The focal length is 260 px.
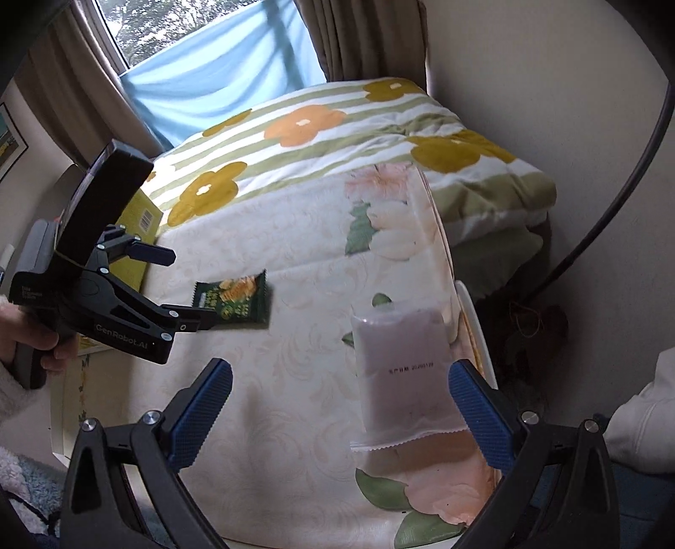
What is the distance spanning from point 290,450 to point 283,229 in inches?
7.83

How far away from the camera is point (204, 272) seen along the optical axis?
0.248 m

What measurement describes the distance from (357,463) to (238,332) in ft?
0.460

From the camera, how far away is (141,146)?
949mm

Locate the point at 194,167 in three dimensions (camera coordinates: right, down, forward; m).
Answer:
(-0.489, -0.409, 0.717)

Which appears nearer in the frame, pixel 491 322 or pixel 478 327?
pixel 478 327

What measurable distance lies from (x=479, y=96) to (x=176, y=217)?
979 mm

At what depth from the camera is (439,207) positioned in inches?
14.78

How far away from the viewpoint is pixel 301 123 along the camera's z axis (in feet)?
2.226

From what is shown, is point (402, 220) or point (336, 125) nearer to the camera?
point (402, 220)

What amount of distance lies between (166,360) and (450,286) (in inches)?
7.87

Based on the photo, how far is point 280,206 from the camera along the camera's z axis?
270mm

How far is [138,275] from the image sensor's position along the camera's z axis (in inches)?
9.99

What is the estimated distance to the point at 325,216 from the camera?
0.814 ft

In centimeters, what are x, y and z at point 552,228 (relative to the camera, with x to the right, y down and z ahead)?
(50.8, -14.0, 44.4)

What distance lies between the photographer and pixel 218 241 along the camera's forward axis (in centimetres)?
26.6

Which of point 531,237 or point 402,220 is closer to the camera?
point 402,220

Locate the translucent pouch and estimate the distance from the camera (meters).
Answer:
[402,370], 0.145 meters
